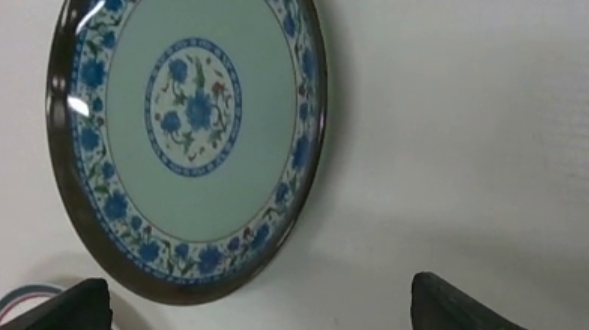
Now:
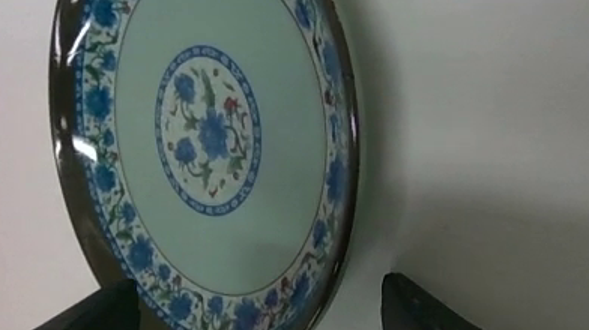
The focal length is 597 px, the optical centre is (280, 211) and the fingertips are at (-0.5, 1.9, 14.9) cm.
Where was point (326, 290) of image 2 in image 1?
[280, 235]
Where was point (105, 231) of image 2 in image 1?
[84, 184]
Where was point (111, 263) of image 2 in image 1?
[87, 210]
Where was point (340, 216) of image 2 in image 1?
[302, 178]
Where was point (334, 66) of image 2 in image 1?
[311, 67]
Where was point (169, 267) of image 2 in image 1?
[140, 219]
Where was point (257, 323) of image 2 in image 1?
[219, 263]
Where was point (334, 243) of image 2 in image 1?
[294, 198]
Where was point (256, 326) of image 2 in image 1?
[218, 265]
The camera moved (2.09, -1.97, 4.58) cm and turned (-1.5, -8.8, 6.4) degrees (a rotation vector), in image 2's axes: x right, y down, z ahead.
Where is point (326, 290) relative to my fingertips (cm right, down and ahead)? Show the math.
Match in image 1: (280, 235)
Lens distortion: small
Corrected for the turn = (280, 235) rotated by (1.5, 8.8, -6.4) degrees = (374, 214)
Disparity in y = 214 - 290 = -76 px
Pixels from centre = 214 - 211 = 3 px
Depth = (focal length × move down - pixels from centre × move ahead) / disparity = (597 × (-1.97) - 3 × 4.58) / (-76) = (-1176.09 - 13.74) / (-76) = -1189.83 / (-76) = 15.7 cm
Right of the camera = (x - centre x) × depth / focal length = (326 - 280) × 15.7 / 597 = 1.2 cm
Down from the camera = (y - centre y) × depth / focal length = (290 - 211) × 15.7 / 597 = 2.1 cm
From the fingertips = (right, down, depth) - fingertips = (1.2, 2.1, 15.7) - (-0.5, 1.9, 14.9) = (1.7, 0.2, 0.8) cm
Is that point where the fingertips would close? yes
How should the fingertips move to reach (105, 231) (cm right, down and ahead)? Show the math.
Match in image 1: (84, 184)
Lens distortion: small
Corrected for the turn = (84, 184) rotated by (1.5, 8.8, -6.4) degrees = (179, 186)
Disparity in x = 179 - 105 = 74 px
Pixels from centre = 179 - 280 = -101 px
Depth = (focal length × move right - pixels from centre × move ahead) / disparity = (597 × 2.09 - (-101) × 4.58) / 74 = (1247.73 - (-462.58)) / 74 = 1710.31 / 74 = 23.1 cm
Right of the camera = (x - centre x) × depth / focal length = (105 - 280) × 23.1 / 597 = -6.8 cm
Down from the camera = (y - centre y) × depth / focal length = (231 - 211) × 23.1 / 597 = 0.8 cm
From the fingertips = (right, down, depth) - fingertips = (-6.8, 0.8, 23.1) - (-0.5, 1.9, 14.9) = (-6.3, -1.1, 8.2) cm
Is that point where the fingertips would close? no
